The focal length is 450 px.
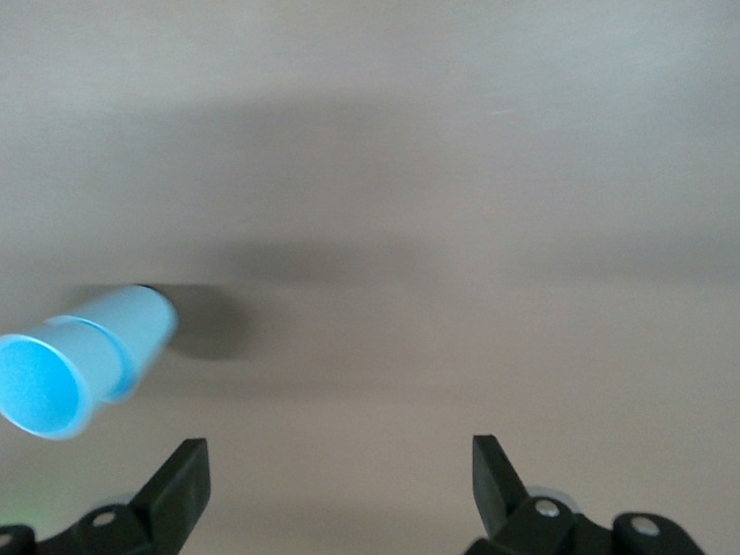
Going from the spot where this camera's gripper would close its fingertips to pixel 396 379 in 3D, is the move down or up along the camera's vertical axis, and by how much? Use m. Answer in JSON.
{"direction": "down", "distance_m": 0.033}

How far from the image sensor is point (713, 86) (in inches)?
11.49

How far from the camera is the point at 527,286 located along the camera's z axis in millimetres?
362

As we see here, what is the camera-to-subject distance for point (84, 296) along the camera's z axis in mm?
414

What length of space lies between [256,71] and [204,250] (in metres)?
0.15

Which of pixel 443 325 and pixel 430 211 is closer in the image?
pixel 430 211

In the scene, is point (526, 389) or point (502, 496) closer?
point (502, 496)

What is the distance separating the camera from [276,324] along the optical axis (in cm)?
40.4

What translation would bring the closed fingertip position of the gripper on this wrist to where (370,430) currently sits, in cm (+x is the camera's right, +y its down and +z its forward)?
(0.8, 8.9, 27.6)

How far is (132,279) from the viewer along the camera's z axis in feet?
1.32

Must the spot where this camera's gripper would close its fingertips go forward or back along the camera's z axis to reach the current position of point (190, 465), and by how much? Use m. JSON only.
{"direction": "back", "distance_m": 0.031}

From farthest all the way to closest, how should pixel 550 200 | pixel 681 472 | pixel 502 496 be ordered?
pixel 681 472
pixel 550 200
pixel 502 496

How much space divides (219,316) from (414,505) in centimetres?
28.5

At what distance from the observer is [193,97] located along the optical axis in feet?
1.10

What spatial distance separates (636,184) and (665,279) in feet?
0.27

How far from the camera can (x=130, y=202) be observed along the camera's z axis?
1.223 ft

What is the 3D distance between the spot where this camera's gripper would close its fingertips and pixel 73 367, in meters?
0.21

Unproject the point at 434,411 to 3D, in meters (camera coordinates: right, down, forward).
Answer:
(0.058, 0.124, 0.422)

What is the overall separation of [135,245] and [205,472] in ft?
0.98

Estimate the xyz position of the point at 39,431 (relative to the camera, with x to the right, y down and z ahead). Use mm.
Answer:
(-220, 101, 293)

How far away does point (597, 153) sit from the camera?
0.32 meters

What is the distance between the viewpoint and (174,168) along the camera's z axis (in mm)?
357

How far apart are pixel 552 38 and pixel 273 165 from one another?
8.47 inches

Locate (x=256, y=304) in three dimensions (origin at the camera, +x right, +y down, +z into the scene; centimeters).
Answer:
(-10.4, 2.3, 39.8)

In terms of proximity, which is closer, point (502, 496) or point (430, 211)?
point (502, 496)

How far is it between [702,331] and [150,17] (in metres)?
0.48

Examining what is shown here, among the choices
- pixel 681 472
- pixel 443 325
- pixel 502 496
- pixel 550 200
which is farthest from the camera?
pixel 681 472
